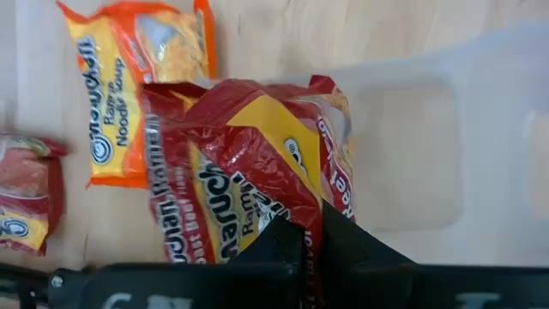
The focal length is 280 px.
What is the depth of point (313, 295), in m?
0.080
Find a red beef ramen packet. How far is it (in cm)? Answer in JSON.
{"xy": [31, 183], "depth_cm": 22.9}
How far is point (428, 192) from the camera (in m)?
0.217
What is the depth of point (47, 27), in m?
0.235
